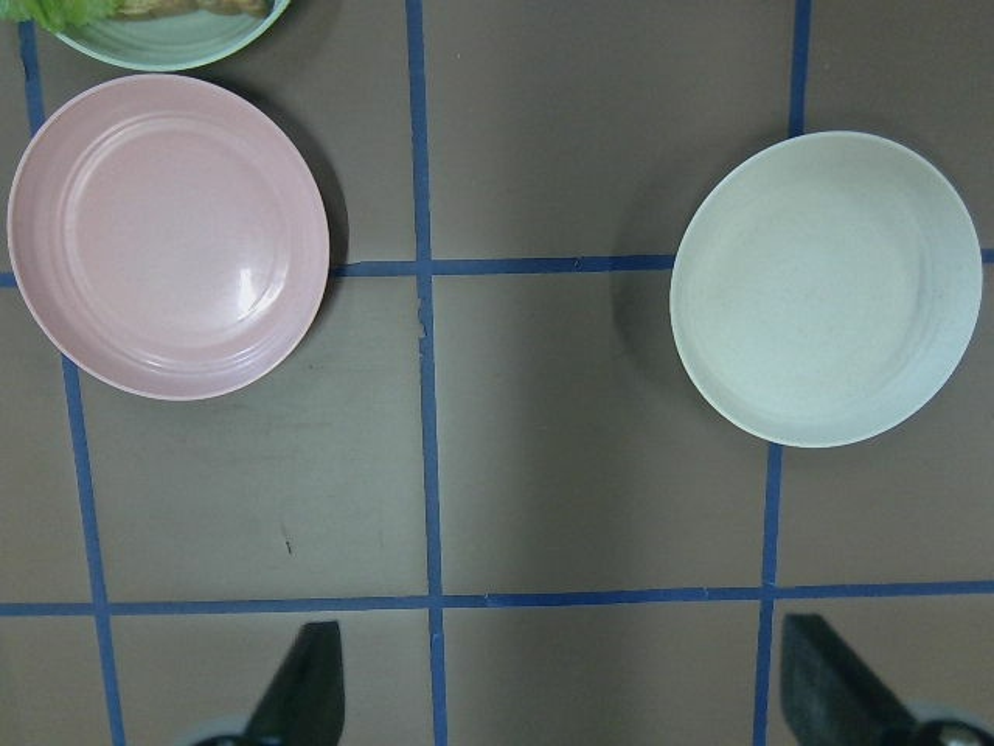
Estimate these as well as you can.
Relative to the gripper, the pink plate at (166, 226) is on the left.
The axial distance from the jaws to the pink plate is 12.8in.
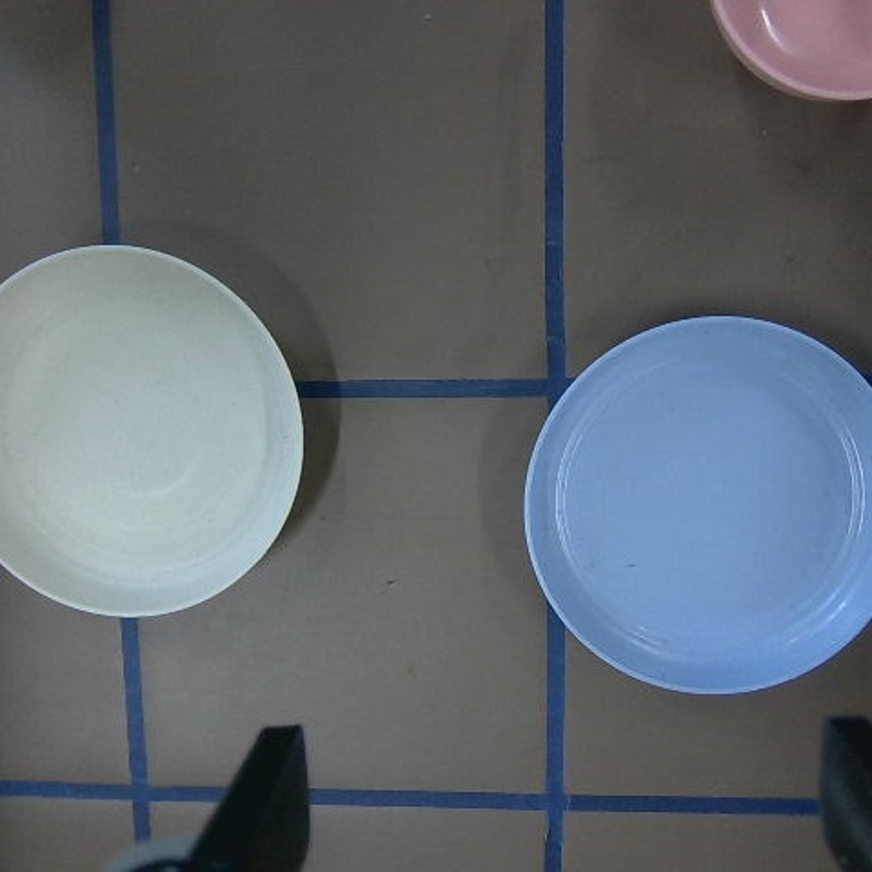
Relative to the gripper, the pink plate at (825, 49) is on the right.
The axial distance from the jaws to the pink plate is 11.7in.
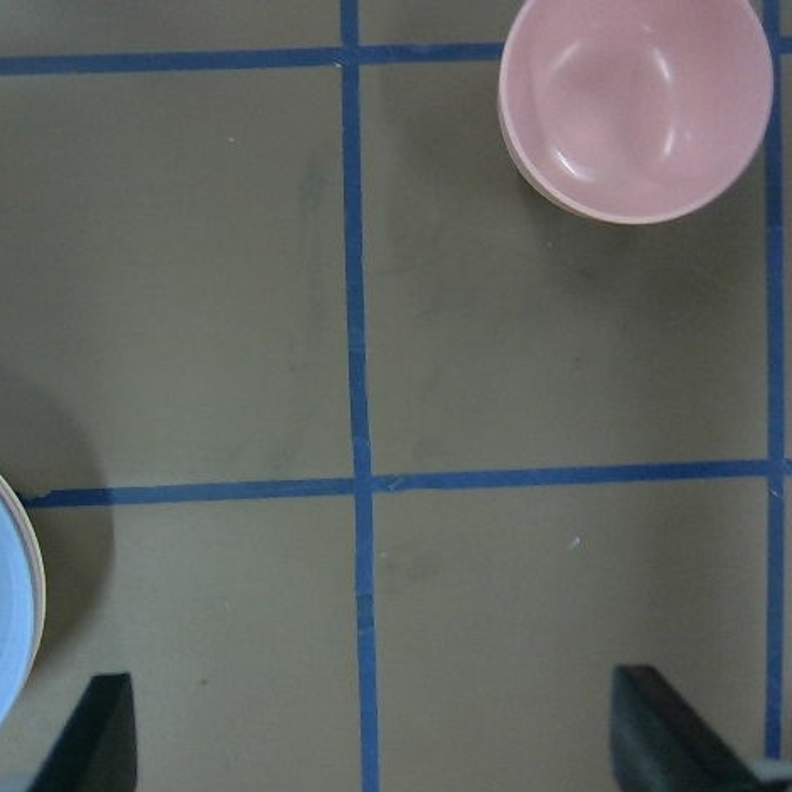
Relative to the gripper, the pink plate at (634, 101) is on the right.
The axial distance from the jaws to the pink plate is 11.9in.
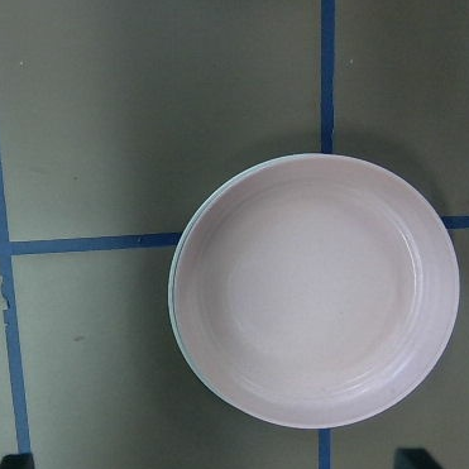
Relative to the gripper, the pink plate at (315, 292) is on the right.
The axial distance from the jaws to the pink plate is 11.4in.
